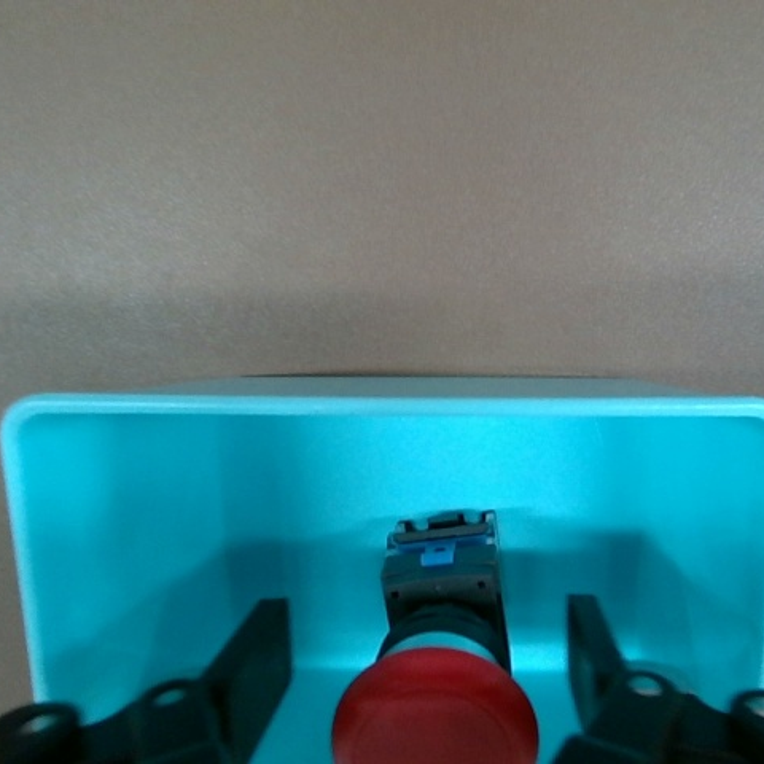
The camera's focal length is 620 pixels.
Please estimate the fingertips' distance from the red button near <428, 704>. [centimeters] around 6 cm
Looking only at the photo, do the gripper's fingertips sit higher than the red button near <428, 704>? yes
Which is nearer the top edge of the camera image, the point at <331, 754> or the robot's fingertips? the robot's fingertips
